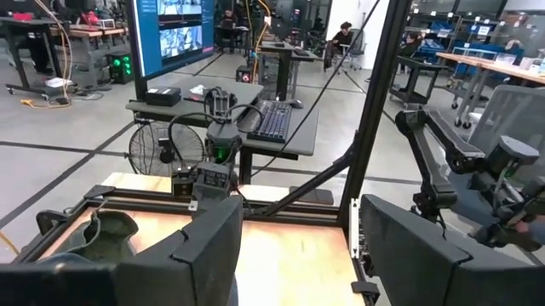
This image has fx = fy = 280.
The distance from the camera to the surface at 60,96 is 3.81m.
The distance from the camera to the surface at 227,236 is 0.08m.
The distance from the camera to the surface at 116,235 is 0.63m.
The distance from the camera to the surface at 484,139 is 1.82m.
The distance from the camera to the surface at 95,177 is 2.33m.
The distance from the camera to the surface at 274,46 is 3.49m.
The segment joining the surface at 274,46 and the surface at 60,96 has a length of 3.05m.
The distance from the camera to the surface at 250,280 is 0.62m.
